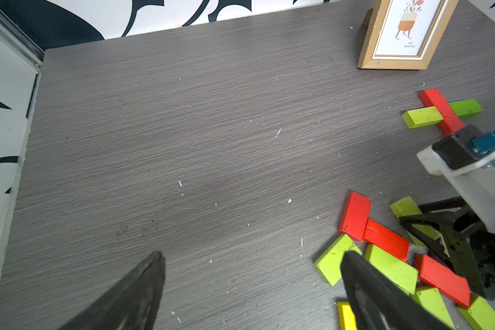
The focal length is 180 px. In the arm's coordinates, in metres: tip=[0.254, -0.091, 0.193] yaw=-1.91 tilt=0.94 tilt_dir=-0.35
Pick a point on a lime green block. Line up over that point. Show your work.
Lime green block: pixel (328, 263)
Where the gripper would land: (248, 260)
Gap right in the image ≈ 0.106 m
Gap up in the image ≈ -0.002 m
Image right, in the arm's axes = (cos(yaw), sin(yaw)) = (cos(-1.91), sin(-1.91)) = (-0.333, -0.943)
Image up, in the arm's axes = (-sin(yaw), cos(yaw)) = (0.943, -0.333)
Move = gap right × image right + gap up × image up = 0.106 × (-0.333, -0.943) + (-0.002) × (0.943, -0.333) = (-0.037, -0.099) m
New position = tip + move = (0.254, -0.091) + (-0.037, -0.099) = (0.217, -0.190) m
Distance to move = √((-0.037)² + (-0.099)²) = 0.106 m
Lined up to begin with (within 0.02 m)? 0.106 ≥ 0.02, so no
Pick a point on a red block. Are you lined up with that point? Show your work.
Red block: pixel (380, 236)
Where the gripper would land: (248, 260)
Gap right in the image ≈ 0.184 m
Gap up in the image ≈ 0.028 m
Image right, in the arm's axes = (cos(yaw), sin(yaw)) = (cos(-1.91), sin(-1.91)) = (-0.333, -0.943)
Image up, in the arm's axes = (-sin(yaw), cos(yaw)) = (0.943, -0.333)
Move = gap right × image right + gap up × image up = 0.184 × (-0.333, -0.943) + 0.028 × (0.943, -0.333) = (-0.035, -0.183) m
New position = tip + move = (0.254, -0.091) + (-0.035, -0.183) = (0.219, -0.274) m
Distance to move = √((-0.035)² + (-0.183)²) = 0.186 m
Lined up (within 0.02 m)? 0.186 ≥ 0.02, so no
